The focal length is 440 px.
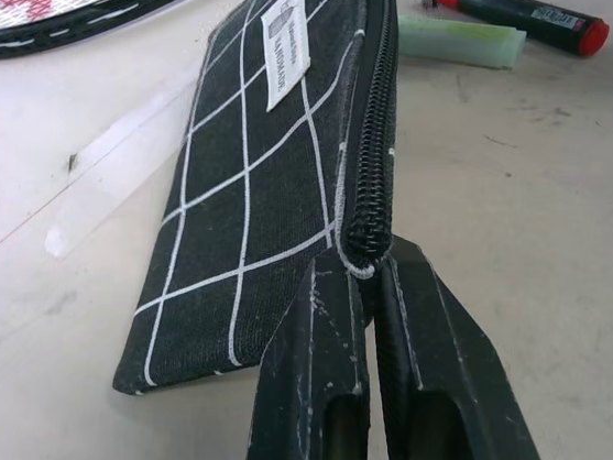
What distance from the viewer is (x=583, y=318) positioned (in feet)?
0.418

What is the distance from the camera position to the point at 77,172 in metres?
0.238

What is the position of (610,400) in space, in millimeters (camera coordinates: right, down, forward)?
(82, 46, 112)

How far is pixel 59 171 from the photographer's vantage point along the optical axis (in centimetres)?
24.1

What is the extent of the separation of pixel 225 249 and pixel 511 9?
8.49 inches

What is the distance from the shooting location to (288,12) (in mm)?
187

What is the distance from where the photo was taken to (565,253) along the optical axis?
0.471ft

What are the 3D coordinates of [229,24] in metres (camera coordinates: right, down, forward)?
(-0.045, -0.121, 0.256)

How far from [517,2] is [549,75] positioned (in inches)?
2.17

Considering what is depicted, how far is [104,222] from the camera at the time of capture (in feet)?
0.682

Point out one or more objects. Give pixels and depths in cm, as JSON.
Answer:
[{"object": "red marker", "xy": [518, 11], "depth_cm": 23.8}]

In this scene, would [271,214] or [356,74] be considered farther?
[271,214]

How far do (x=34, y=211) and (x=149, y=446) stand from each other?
14.9cm

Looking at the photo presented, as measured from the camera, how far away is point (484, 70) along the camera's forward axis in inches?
8.98

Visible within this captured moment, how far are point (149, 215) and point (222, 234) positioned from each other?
61 millimetres

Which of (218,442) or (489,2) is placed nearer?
(218,442)

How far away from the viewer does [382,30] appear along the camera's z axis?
12.2cm

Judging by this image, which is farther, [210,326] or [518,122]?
[518,122]
